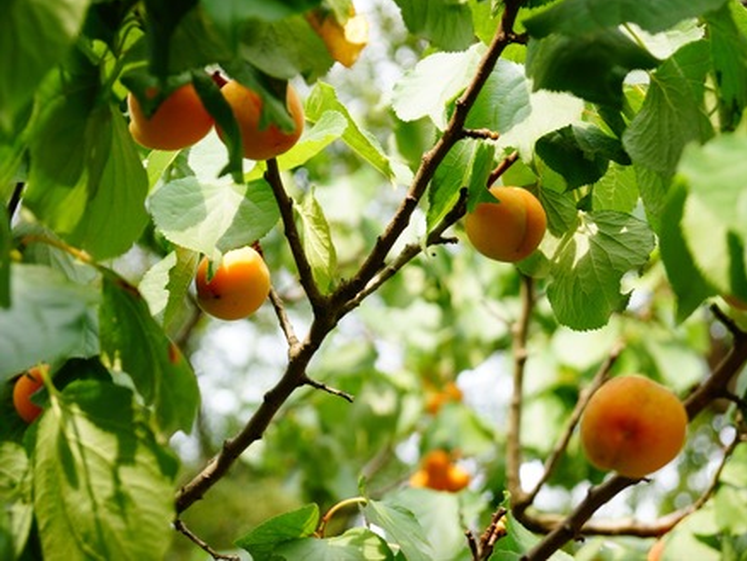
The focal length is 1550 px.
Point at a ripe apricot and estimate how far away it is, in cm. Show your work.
Location: (633, 427)
Edges: (580, 439), (686, 415)
Size in pixels = √((686 − 580)² + (439 − 415)²) = 109 px
Actual size ≈ 4.1 cm
Distance = focal length × actual size ÷ size in pixels = 1550 × 4.1 ÷ 109 = 58.3 cm
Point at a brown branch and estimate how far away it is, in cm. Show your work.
Location: (519, 386)
Edges: (510, 495), (526, 277)
Size in pixels = √((526 − 510)² + (495 − 277)²) = 219 px
Actual size ≈ 12.8 cm
Distance = focal length × actual size ÷ size in pixels = 1550 × 12.8 ÷ 219 = 90.6 cm
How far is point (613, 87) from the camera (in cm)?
51.2
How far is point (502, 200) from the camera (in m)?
0.583
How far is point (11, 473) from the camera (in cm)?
51.9
